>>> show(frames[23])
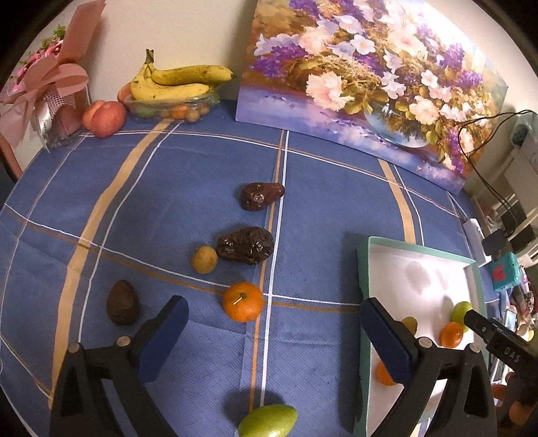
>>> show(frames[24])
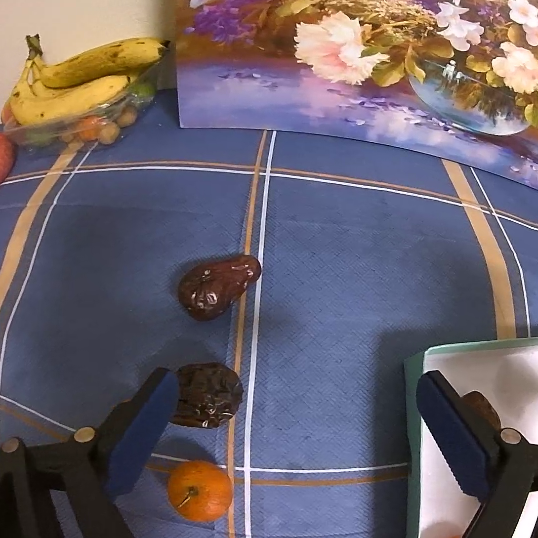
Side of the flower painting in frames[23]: right.
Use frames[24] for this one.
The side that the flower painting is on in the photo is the right.
